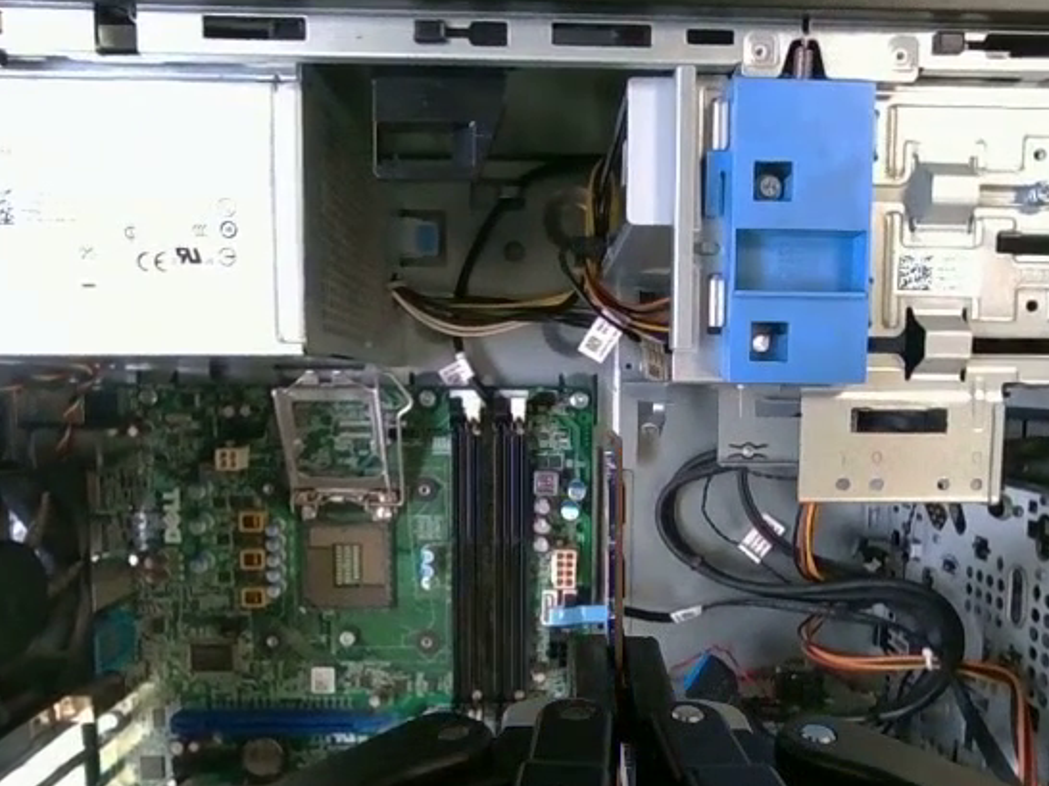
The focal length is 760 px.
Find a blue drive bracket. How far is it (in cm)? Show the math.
Position in the image: (788, 185)
Opposite edges: (784, 383), (791, 80)
Size in pixels = √((791 - 784)² + (383 - 80)²) = 303 px
Real size ≈ 8.1 cm
Distance = focal length × real size / size in pixels = 760 × 8.1 / 303 = 20.3 cm
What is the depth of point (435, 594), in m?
0.368
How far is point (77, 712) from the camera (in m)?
0.344
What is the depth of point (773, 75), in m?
0.204
